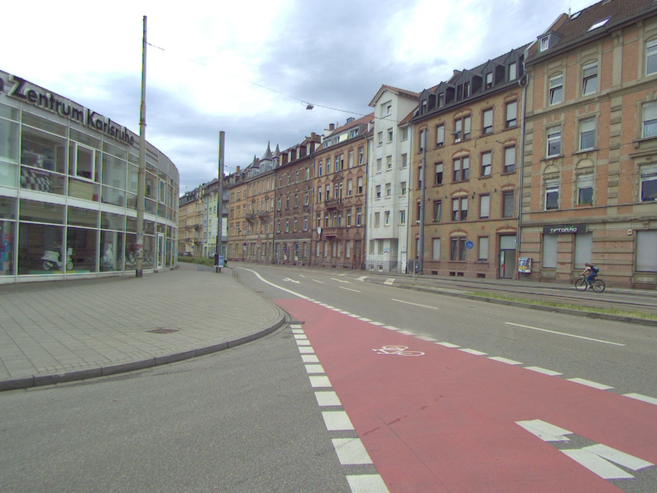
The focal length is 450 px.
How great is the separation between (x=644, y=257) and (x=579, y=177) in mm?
6404

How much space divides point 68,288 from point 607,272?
29.5 metres

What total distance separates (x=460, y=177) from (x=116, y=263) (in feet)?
91.8

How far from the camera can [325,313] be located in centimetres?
1192

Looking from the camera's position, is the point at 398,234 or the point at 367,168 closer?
the point at 398,234

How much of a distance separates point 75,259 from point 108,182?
4814 millimetres

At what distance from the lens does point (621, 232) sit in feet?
92.6

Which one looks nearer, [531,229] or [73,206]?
[73,206]

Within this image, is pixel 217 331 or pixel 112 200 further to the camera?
pixel 112 200

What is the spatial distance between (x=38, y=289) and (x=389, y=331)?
11.1 m

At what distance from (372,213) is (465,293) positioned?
31889mm

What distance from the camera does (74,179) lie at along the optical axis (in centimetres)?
1895

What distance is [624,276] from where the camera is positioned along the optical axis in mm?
28042

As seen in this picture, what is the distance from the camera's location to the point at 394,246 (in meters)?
48.2

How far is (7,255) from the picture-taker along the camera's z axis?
670 inches

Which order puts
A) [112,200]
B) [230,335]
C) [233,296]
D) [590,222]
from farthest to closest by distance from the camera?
[590,222] > [112,200] > [233,296] > [230,335]

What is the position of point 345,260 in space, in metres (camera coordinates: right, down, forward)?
(1.96, 1.66, 54.55)

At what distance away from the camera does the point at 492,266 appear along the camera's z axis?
119 feet

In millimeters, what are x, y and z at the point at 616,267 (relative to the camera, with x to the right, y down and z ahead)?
(17400, 1241, 28412)

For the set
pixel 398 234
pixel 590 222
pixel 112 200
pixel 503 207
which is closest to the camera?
pixel 112 200

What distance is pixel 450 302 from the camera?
1482 centimetres

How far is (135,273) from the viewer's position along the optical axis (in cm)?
2165

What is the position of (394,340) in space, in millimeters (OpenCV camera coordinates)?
(1193, 1650, 8298)
